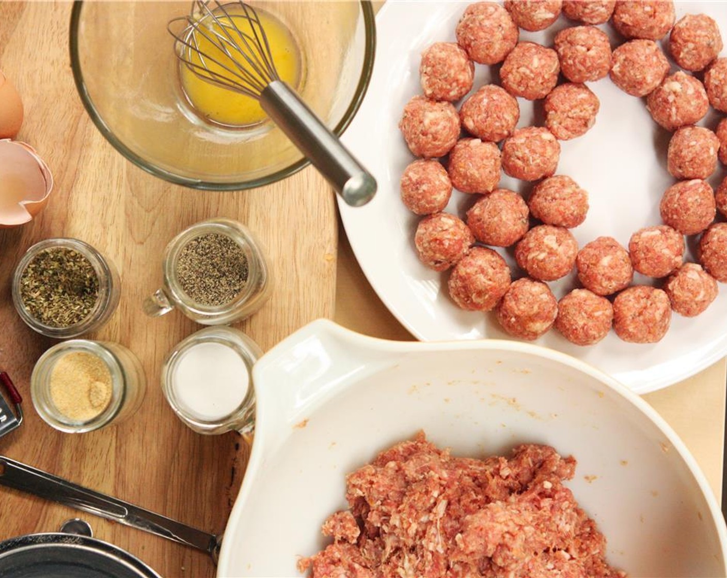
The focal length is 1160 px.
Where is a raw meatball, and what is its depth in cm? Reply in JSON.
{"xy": [479, 280], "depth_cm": 67.7}
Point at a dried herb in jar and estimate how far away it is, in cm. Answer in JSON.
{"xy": [59, 287], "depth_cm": 66.7}
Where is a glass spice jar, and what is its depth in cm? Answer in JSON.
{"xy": [213, 273], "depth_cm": 66.4}
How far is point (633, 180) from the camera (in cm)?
71.5
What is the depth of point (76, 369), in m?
0.665
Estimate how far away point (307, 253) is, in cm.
68.3
